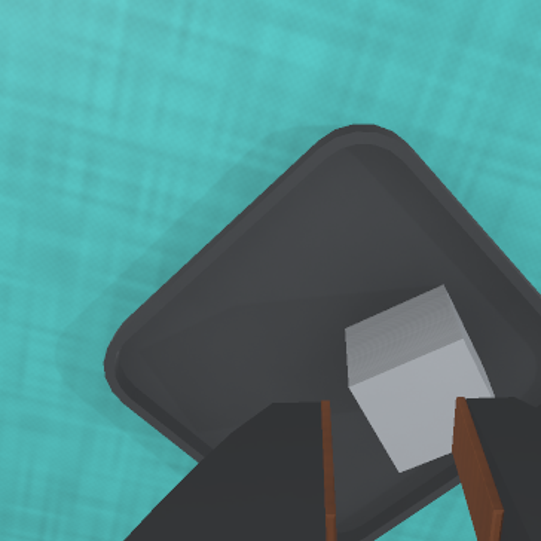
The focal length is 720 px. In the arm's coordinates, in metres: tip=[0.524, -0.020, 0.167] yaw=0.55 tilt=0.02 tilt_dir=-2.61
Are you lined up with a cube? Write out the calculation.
Cube: at (413, 375)
Going straight down, the gripper lands at: (349, 135)
Error right in the picture ~ 0.021 m
Error up in the picture ~ -0.073 m
Picture right, in the arm's axes = (cos(yaw), sin(yaw)) = (cos(0.55), sin(0.55)) = (0.853, 0.523)
Picture up, in the arm's axes = (-sin(yaw), cos(yaw)) = (-0.523, 0.853)
Move = error right * picture right + error up * picture up = 0.021 * (0.853, 0.523) + (-0.073) * (-0.523, 0.853) = (0.056, -0.051) m
Goal = tip + move = (0.524, -0.020) + (0.056, -0.051) = (0.580, -0.071) m
Length of the move = sqrt(0.056**2 + (-0.051)**2) = 0.076 m
Lined up (within 0.02 m)? 0.076 >= 0.02, so no
